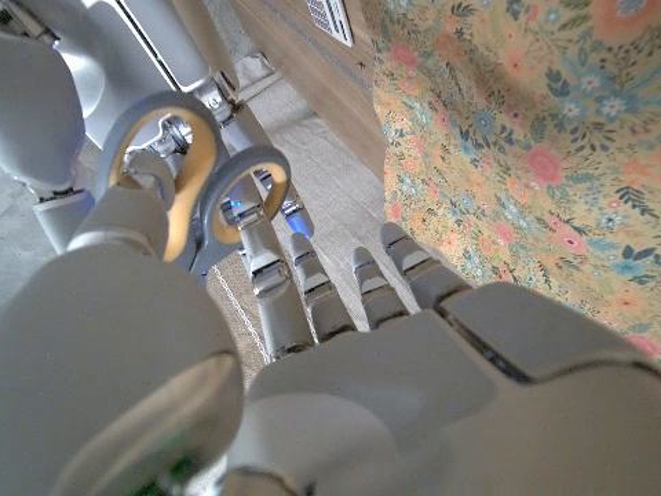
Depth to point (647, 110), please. 0.138 m.
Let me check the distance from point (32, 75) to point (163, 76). 0.052 m.
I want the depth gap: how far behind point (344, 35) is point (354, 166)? 0.347 m.
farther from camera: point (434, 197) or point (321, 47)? Point (321, 47).
